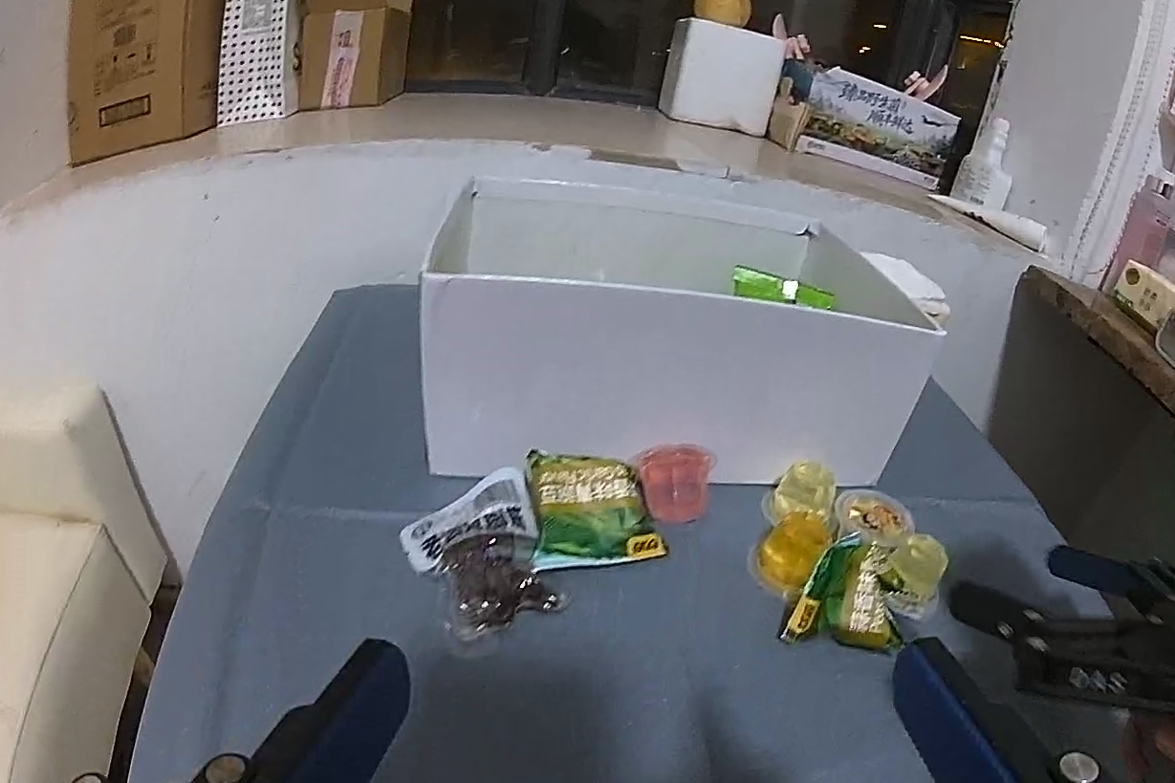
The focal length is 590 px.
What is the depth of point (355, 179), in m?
0.456
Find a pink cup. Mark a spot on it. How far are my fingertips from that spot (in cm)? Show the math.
Where the fingertips would meet: pixel (654, 626), depth ~ 13.1 cm
Pink cup: pixel (674, 472), depth ~ 31.7 cm
Ahead = object depth - fingertip depth = 31.7 - 13.1 = 18.6 cm
Right of the fingertips ~ 1.0 cm
Down from the fingertips ~ -3.5 cm
Distance = sqrt(ahead**2 + right**2 + down**2) = sqrt(18.6**2 + 1.0**2 + (-3.5)**2) = 19.0 cm
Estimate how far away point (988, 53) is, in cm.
76.7
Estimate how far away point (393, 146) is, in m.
0.449
